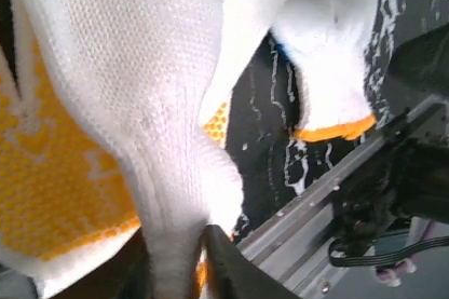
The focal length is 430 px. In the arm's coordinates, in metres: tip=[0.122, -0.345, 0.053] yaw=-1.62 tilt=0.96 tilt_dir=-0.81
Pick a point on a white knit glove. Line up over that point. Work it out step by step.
White knit glove: at (124, 13)
Going straight down, the gripper lands at: (180, 232)
Gap right in the picture ≈ -0.016 m
Gap up in the picture ≈ 0.072 m
Picture right, in the arm's axes = (cos(yaw), sin(yaw)) = (cos(-1.62), sin(-1.62)) = (-0.049, -0.999)
Picture up, in the arm's axes = (-sin(yaw), cos(yaw)) = (0.999, -0.049)
Move = gap right × picture right + gap up × picture up = -0.016 × (-0.049, -0.999) + 0.072 × (0.999, -0.049) = (0.073, 0.012) m
Target = tip + move = (0.122, -0.345) + (0.073, 0.012) = (0.195, -0.333) m
Length of the move = √(0.073² + 0.012²) = 0.074 m
Lined up before moving (within 0.02 m)? 0.074 ≥ 0.02, so no
